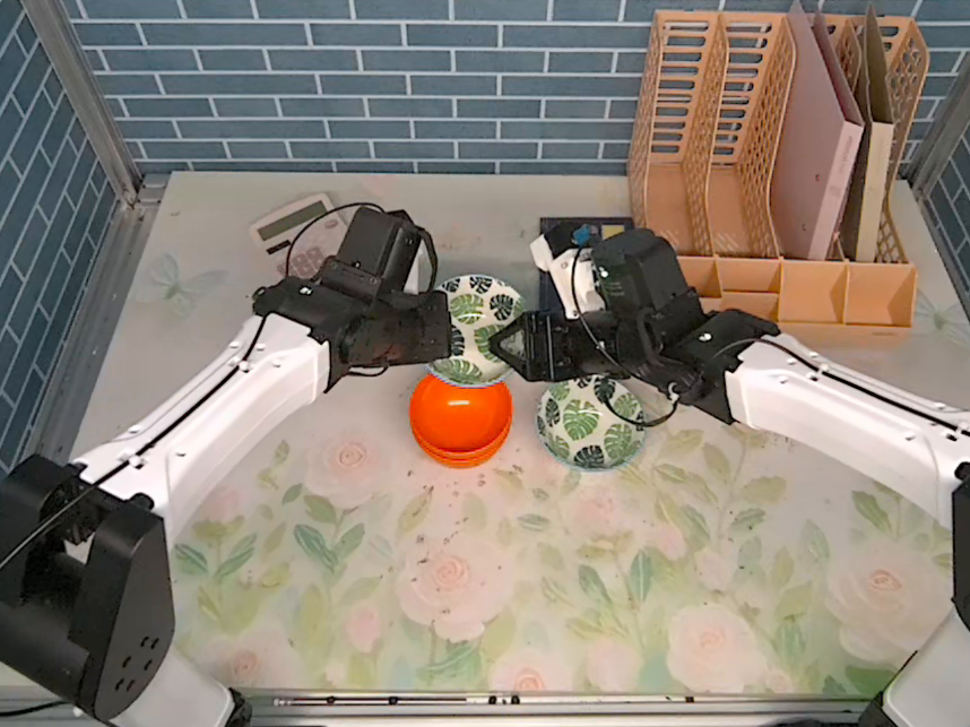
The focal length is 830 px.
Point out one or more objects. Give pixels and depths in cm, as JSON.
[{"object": "pink folder", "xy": [815, 185], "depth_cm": 97.5}, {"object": "tan folder", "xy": [874, 191], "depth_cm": 94.8}]
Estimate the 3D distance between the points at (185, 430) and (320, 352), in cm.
11.3
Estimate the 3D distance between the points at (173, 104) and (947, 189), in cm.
113.0
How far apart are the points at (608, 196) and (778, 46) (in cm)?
31.3
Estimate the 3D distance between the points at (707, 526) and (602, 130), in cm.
56.6
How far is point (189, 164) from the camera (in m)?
1.261
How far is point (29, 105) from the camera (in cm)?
102.3
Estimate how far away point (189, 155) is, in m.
1.243
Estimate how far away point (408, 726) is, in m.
0.788
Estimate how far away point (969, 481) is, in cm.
47.1
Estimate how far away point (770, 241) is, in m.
1.163
